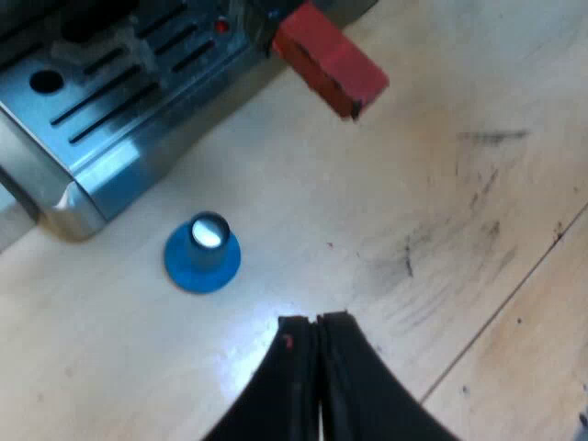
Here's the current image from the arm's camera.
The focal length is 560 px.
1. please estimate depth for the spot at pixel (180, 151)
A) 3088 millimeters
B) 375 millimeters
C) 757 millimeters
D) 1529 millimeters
B
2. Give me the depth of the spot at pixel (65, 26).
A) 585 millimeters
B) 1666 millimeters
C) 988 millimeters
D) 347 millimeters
D
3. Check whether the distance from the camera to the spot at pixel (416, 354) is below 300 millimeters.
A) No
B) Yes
A
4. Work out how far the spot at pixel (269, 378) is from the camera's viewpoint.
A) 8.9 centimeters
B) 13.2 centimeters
A
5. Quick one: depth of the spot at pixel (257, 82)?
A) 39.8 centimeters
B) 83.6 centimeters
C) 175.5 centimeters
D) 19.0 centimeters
A
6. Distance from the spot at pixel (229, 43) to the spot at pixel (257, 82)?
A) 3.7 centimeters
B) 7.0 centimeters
A
